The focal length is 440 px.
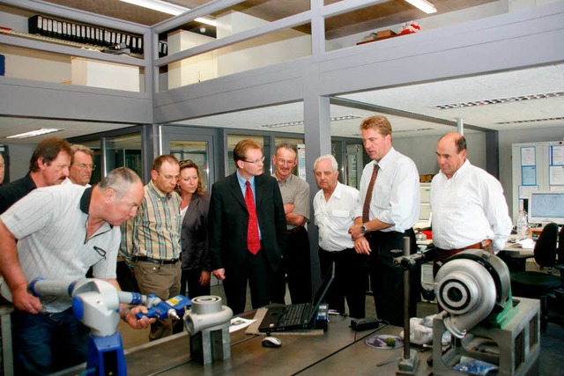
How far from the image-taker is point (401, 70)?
9.10ft

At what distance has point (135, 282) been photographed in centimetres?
348

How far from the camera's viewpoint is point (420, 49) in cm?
269

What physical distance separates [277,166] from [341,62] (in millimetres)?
945

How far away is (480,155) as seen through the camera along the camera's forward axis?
6656mm

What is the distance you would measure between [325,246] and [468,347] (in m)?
1.50

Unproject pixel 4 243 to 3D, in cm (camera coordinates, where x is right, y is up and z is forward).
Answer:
(-110, -22, 176)

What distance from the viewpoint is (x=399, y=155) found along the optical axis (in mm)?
2762

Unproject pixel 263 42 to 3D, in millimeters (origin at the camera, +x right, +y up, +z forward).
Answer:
(-243, 1865, 5684)

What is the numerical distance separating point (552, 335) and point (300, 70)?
3025 mm

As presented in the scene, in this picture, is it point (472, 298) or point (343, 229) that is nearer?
point (472, 298)

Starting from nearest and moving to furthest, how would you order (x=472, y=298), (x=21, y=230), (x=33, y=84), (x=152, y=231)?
(x=472, y=298) → (x=21, y=230) → (x=152, y=231) → (x=33, y=84)

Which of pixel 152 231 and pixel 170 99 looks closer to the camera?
pixel 152 231

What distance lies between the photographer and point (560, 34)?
223 centimetres

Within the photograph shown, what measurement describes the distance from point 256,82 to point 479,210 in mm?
1916

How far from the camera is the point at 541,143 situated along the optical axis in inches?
227

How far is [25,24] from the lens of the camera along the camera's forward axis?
5.48 meters

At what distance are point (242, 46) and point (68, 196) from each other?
12.8 ft

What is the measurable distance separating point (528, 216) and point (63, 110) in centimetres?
536

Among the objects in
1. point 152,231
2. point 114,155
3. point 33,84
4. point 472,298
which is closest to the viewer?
point 472,298

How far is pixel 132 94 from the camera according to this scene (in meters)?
4.31

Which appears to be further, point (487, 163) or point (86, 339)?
point (487, 163)

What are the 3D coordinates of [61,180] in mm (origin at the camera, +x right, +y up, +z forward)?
(-1469, 53, 2947)
